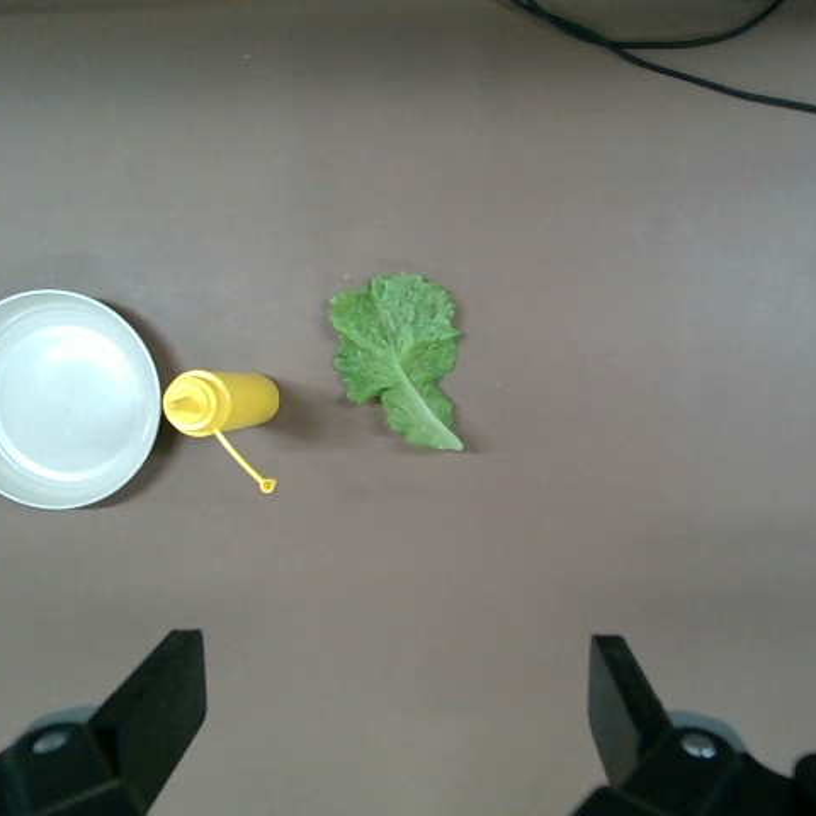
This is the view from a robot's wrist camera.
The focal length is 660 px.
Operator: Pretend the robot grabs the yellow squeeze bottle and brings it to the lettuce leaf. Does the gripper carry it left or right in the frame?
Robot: right
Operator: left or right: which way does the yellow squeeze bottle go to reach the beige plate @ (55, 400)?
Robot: left
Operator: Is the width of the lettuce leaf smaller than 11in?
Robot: yes
